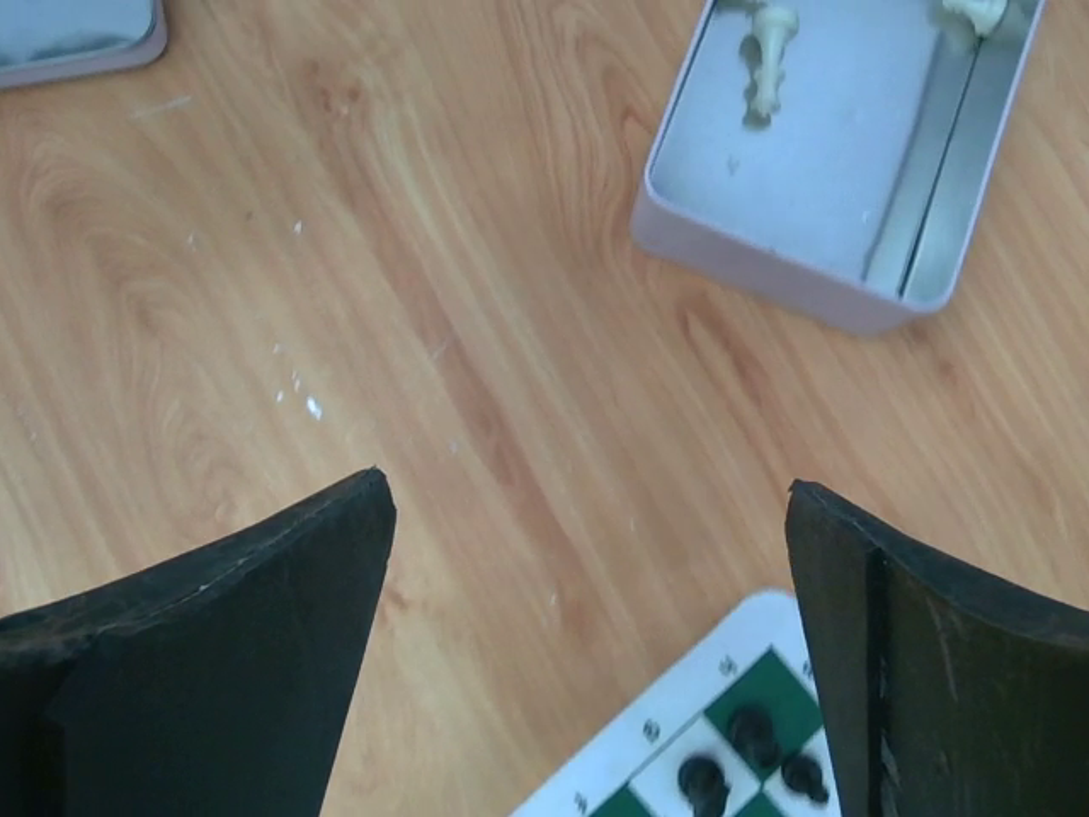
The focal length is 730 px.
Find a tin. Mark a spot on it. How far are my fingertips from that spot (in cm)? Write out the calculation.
Where the fingertips would meet: at (586, 492), depth ≈ 14.9 cm
Tin: at (855, 154), depth ≈ 30.6 cm
Ahead = object depth − fingertip depth = 30.6 − 14.9 = 15.7 cm
Right of the fingertips ≈ 10.7 cm
Down from the fingertips ≈ -12.3 cm
Straight-line distance = √(ahead² + right² + down²) = √(15.7² + 10.7² + (-12.3)²) = 22.6 cm
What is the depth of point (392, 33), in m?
0.292
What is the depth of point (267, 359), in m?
0.275
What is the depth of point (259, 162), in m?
0.282
